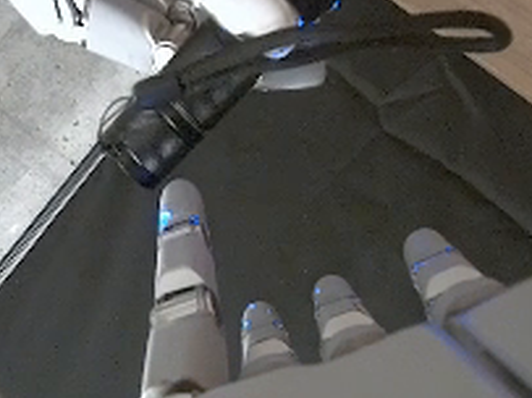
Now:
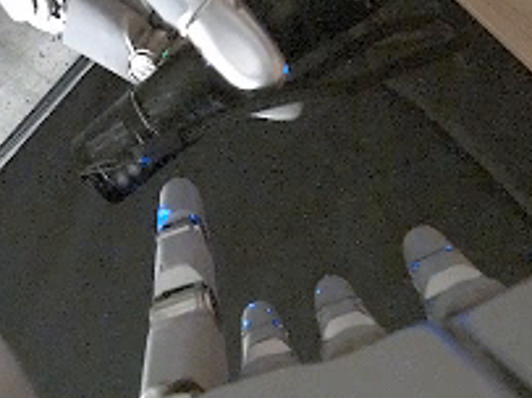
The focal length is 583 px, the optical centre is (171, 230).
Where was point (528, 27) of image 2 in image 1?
out of view
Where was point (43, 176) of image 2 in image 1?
[68, 254]
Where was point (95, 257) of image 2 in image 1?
[121, 332]
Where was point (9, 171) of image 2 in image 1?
[36, 252]
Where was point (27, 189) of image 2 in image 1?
[53, 268]
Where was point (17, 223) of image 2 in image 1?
[44, 303]
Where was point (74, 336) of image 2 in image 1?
out of view
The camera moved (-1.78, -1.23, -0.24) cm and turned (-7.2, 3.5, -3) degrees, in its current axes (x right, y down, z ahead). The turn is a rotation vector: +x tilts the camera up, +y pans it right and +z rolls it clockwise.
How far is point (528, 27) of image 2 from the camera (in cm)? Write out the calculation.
In image 1: out of view, so can't triangulate
Estimated depth ~ 50.0 cm
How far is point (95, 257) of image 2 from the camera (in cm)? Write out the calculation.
In image 1: (121, 332)
Lens distortion: small, but non-square pixels can throw off triangulation
Estimated depth ~ 81.5 cm
